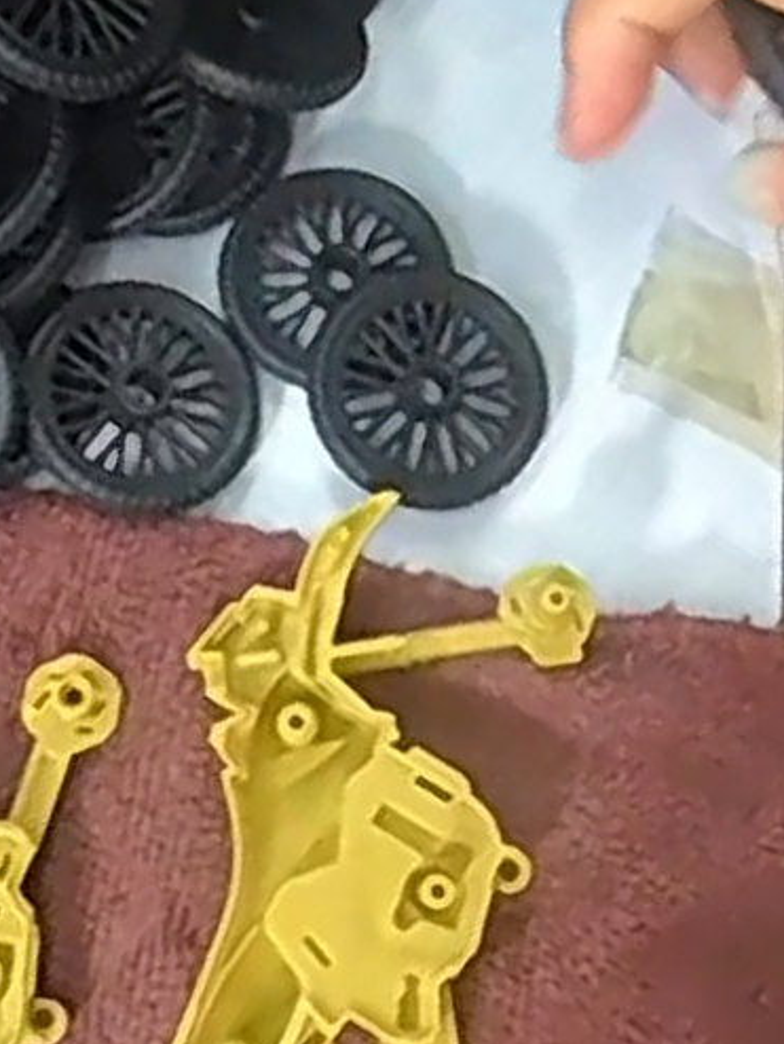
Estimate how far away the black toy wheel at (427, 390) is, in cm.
25.2
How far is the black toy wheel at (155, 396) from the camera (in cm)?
25.0
